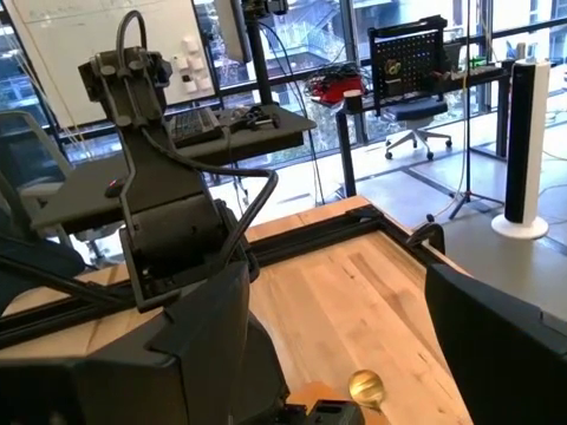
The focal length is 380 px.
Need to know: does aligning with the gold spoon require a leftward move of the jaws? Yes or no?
no
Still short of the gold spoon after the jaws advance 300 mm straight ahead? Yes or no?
no
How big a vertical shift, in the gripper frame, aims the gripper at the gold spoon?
271 mm down
